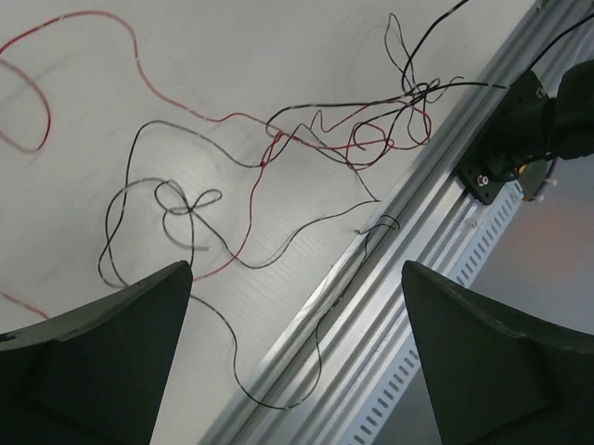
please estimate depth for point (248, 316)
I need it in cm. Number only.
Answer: 34.1
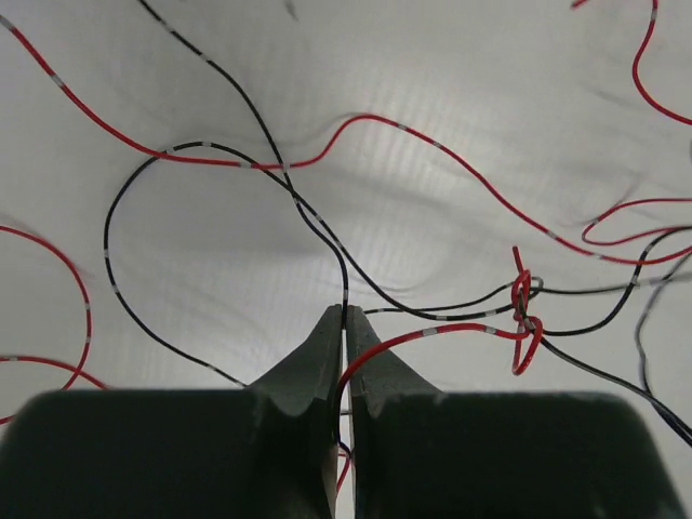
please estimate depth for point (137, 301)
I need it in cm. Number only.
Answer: 17.2
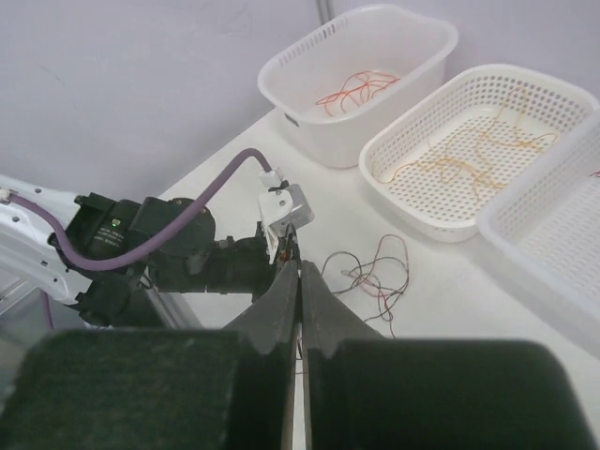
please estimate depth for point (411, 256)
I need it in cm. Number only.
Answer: 58.3
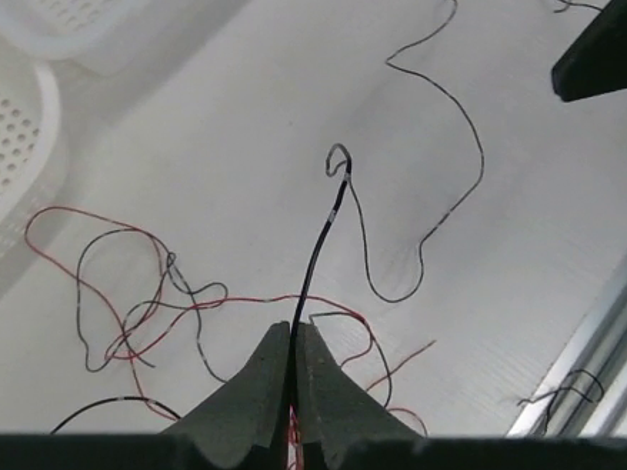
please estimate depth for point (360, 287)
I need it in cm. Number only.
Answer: 40.7
